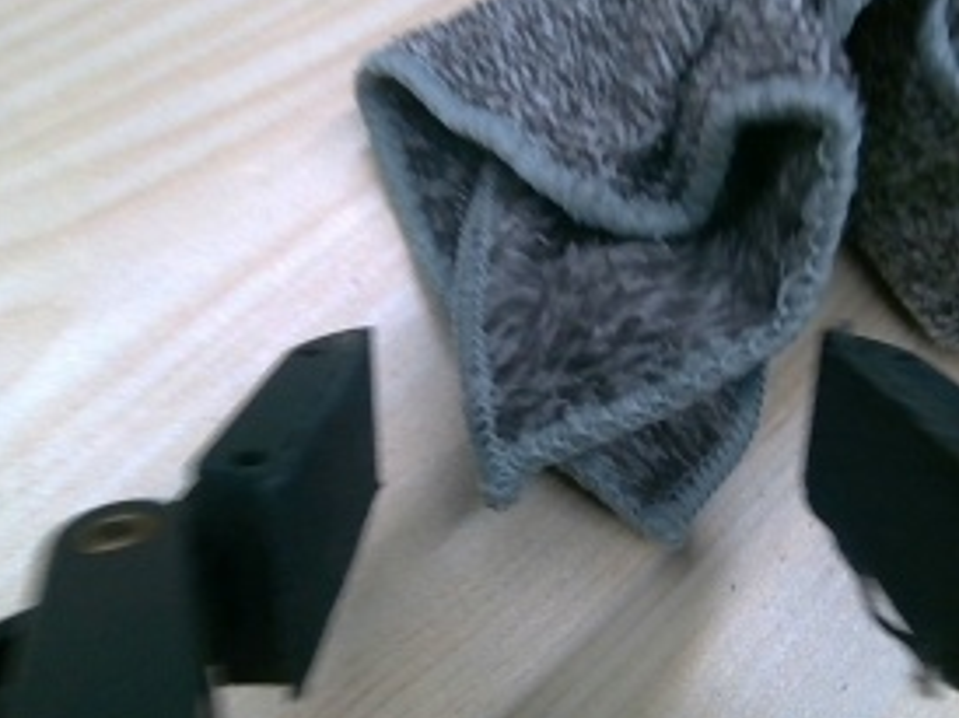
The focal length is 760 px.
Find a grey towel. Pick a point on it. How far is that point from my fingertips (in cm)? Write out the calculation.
Where the fingertips would meet: pixel (597, 390), depth ≈ 11.2 cm
Grey towel: pixel (614, 120), depth ≈ 11.9 cm
Forward = object depth - fingertip depth = 11.9 - 11.2 = 0.7 cm
Right of the fingertips ≈ 0.3 cm
Down from the fingertips ≈ -4.2 cm
Distance = √(forward² + right² + down²) = √(0.7² + 0.3² + (-4.2)²) = 4.3 cm
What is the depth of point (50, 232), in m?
0.130
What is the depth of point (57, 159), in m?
0.136
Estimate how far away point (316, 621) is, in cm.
7.1
